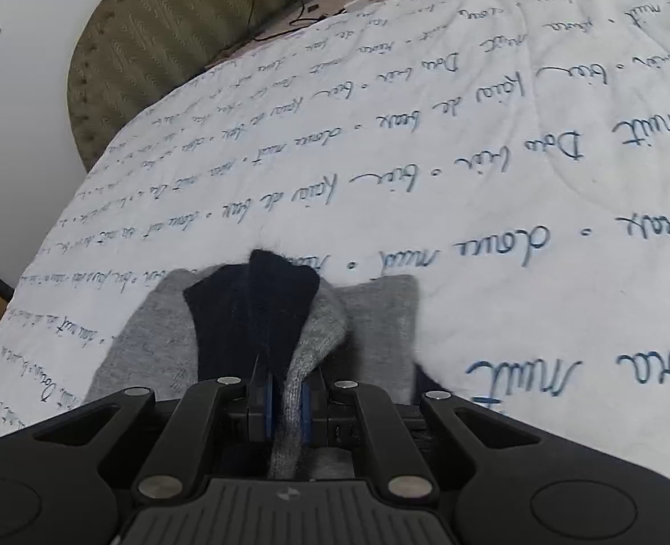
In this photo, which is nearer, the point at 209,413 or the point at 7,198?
the point at 209,413

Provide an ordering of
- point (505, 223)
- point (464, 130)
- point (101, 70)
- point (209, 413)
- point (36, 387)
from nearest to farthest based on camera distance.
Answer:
1. point (209, 413)
2. point (505, 223)
3. point (464, 130)
4. point (36, 387)
5. point (101, 70)

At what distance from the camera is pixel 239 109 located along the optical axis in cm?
48.1

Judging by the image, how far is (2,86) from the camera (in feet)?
2.463

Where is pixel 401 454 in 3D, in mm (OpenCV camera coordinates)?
(12, 32, 70)

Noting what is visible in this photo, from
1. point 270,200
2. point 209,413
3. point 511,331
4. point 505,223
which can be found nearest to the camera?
point 209,413

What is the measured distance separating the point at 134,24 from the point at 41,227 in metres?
0.606

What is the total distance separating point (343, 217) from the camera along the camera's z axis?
0.261 metres

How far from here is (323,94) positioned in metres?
0.379

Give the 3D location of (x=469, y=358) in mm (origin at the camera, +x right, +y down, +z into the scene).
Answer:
(55, 35, 165)

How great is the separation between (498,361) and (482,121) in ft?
0.516

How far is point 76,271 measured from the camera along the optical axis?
0.478 meters

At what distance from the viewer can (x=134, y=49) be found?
0.834 metres

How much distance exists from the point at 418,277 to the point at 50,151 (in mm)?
1081

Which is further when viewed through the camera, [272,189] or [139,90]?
[139,90]

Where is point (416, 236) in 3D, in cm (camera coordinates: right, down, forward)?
(4.3, -1.9, 22.1)

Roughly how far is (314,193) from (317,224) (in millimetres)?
33

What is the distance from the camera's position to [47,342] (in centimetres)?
40.1

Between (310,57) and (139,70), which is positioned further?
(139,70)

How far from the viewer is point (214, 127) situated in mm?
490

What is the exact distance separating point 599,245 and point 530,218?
39 mm

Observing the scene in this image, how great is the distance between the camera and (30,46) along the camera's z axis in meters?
0.739

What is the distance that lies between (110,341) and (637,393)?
0.367m
